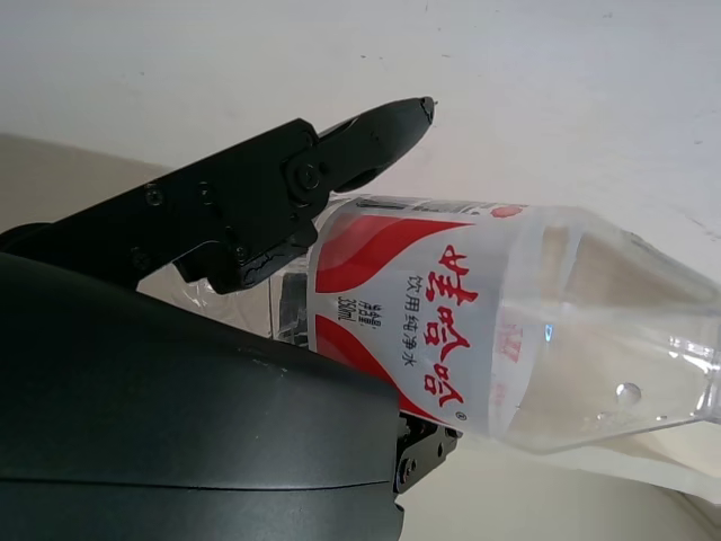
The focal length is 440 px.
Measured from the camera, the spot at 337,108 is 11.0 in away.
